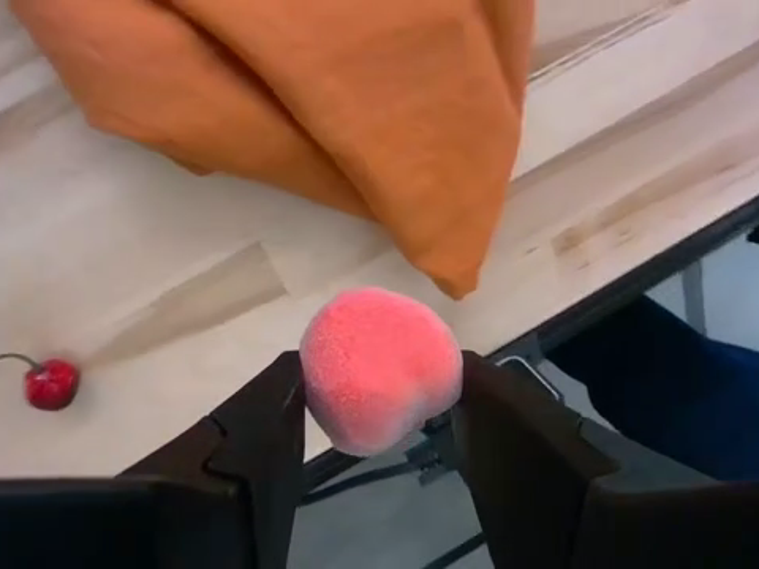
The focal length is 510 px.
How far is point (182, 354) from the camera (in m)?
0.252
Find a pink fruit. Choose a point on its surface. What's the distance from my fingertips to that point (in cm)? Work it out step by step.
Where the fingertips would meet: at (387, 378), depth ~ 11.0 cm
Pink fruit: at (381, 369), depth ~ 9.4 cm
Forward = object depth - fingertip depth = 9.4 - 11.0 = -1.6 cm
Right of the fingertips ~ -0.3 cm
Down from the fingertips ~ -0.4 cm
Distance = sqrt(forward**2 + right**2 + down**2) = sqrt((-1.6)**2 + (-0.3)**2 + (-0.4)**2) = 1.7 cm
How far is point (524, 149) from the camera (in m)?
0.259
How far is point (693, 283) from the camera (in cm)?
166.6
